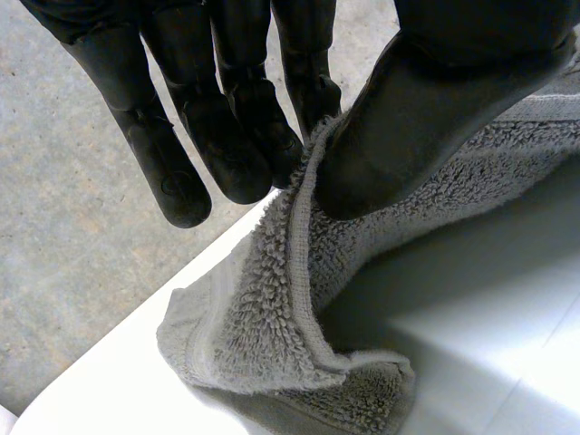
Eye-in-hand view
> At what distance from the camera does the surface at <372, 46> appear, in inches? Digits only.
29.0
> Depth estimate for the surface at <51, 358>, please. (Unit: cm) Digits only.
53.6
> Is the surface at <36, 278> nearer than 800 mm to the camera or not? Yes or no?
yes
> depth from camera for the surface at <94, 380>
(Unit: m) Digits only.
0.439
